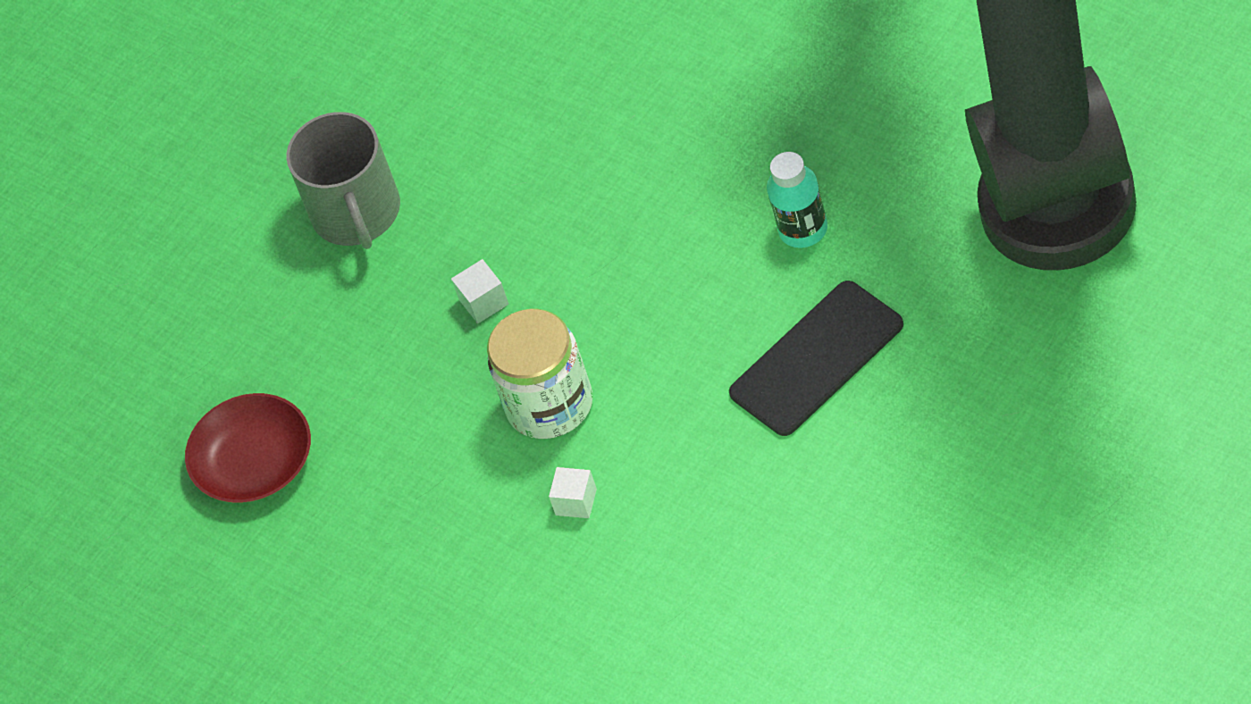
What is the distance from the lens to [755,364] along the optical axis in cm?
406.5

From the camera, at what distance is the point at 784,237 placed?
413.5cm

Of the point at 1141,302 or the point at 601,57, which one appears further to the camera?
the point at 601,57

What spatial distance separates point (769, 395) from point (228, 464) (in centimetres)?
49.5

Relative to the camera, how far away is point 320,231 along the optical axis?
4.234m

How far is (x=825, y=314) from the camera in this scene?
408.1cm

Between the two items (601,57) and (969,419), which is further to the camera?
(601,57)

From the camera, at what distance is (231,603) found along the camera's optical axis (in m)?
4.034

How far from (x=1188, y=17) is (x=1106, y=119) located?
269 millimetres

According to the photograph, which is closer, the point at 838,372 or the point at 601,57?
the point at 838,372

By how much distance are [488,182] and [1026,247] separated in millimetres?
524

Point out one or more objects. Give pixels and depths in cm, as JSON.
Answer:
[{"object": "mug", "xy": [343, 179], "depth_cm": 427.3}, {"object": "bowl", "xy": [247, 448], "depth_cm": 412.0}]

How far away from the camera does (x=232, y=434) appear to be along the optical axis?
4.131m

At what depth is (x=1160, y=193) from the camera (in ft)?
13.448

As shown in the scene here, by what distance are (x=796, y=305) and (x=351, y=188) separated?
422 mm

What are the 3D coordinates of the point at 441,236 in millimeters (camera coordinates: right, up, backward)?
(-170, 107, -4219)

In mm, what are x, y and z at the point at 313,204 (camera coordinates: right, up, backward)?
(-287, 136, -4191)

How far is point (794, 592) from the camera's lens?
393.4 centimetres
